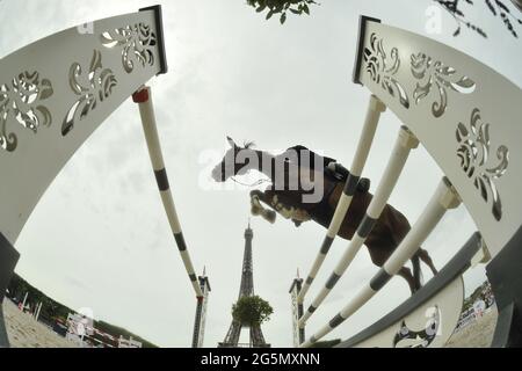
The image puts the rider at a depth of 489 centimetres.
